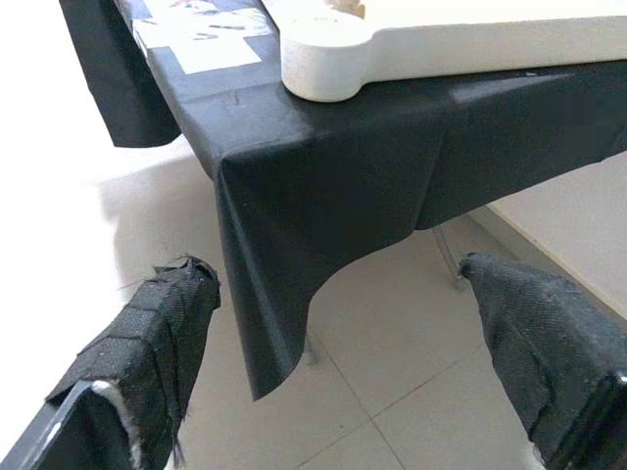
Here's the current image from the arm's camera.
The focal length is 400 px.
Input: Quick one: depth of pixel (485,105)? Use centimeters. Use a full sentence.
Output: Pixel (485,105) lies at roughly 26.8cm from the camera.
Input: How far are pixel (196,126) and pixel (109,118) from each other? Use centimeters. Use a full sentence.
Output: The straight-line distance between pixel (196,126) and pixel (109,118) is 82.6cm.
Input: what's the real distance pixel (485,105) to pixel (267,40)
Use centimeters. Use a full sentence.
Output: Measured point to point, pixel (485,105) and pixel (267,40) are 16.8cm apart.
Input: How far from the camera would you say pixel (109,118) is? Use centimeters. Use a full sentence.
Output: From the viewpoint of this photo, pixel (109,118) is 91.4cm away.
